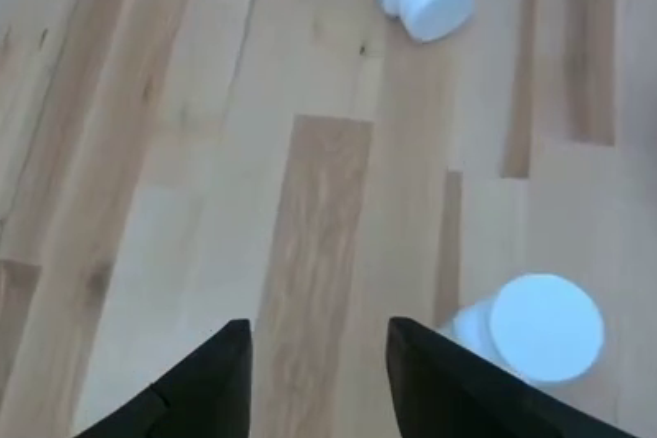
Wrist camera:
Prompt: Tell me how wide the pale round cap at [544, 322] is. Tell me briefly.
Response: Probably around 3.9 cm.

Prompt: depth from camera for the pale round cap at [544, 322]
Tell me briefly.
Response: I'd say 19.0 cm.

